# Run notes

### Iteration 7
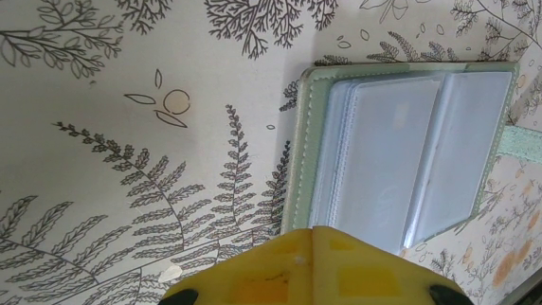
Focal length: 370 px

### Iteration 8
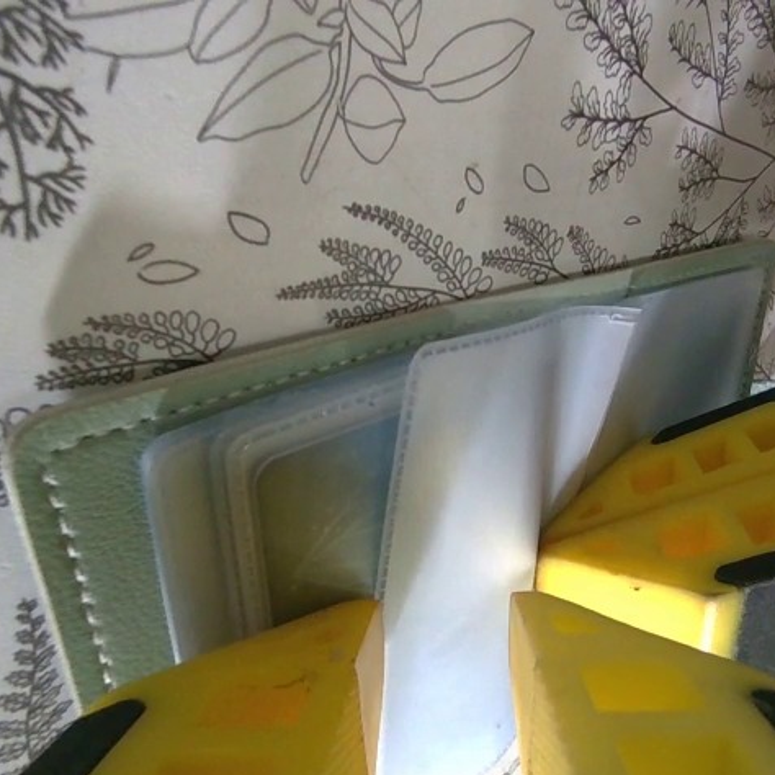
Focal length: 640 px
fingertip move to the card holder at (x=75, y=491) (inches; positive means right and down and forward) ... [-1.6, -1.3, -0.5]

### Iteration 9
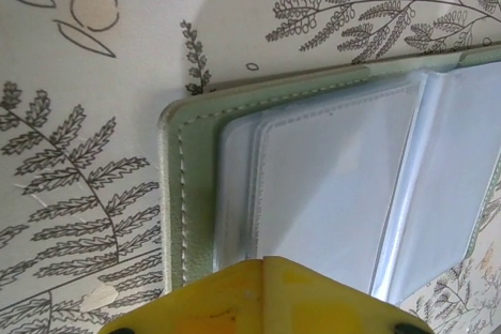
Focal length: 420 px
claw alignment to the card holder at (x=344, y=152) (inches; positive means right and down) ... [0.8, -0.8]

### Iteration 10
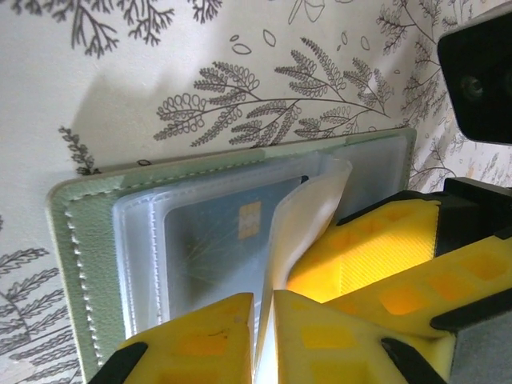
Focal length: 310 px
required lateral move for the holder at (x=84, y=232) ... left
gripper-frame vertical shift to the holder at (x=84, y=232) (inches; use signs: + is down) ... -1.3
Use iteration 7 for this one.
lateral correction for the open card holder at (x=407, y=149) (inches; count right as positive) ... 1.7
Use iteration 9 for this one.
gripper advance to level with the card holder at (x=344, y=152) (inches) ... 0.9
